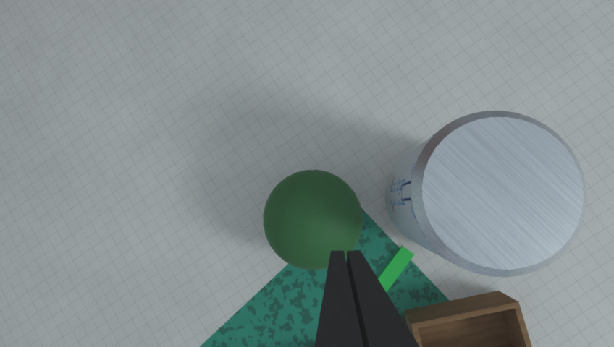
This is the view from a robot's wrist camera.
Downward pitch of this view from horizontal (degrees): 82
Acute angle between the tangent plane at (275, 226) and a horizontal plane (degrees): 38
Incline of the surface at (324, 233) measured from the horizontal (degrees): 23
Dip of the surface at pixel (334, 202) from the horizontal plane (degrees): 36
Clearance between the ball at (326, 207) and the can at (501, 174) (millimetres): 20
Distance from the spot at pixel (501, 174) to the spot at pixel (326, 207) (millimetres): 92
